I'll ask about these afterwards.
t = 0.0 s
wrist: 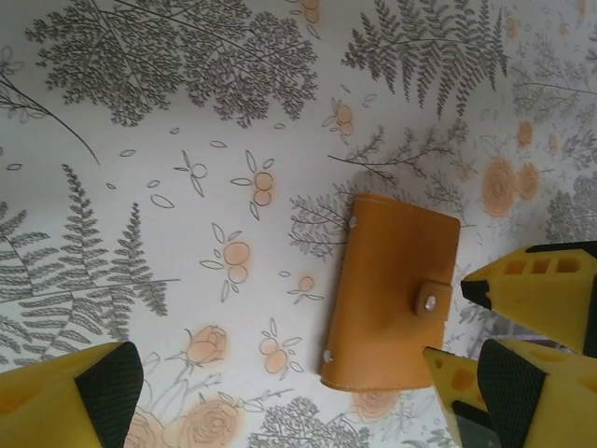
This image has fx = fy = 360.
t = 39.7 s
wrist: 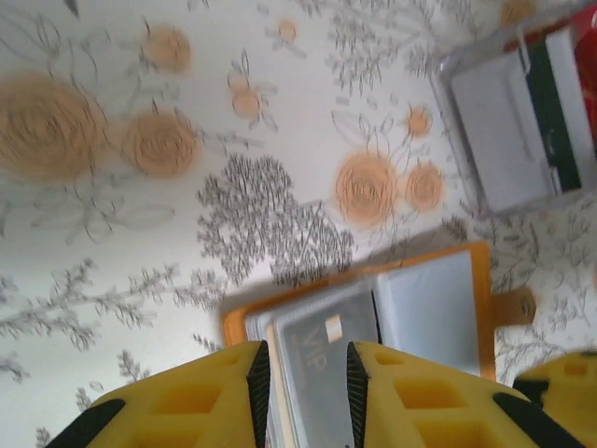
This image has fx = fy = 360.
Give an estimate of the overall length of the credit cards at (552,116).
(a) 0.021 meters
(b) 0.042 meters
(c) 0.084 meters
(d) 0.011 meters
(c) 0.084 meters

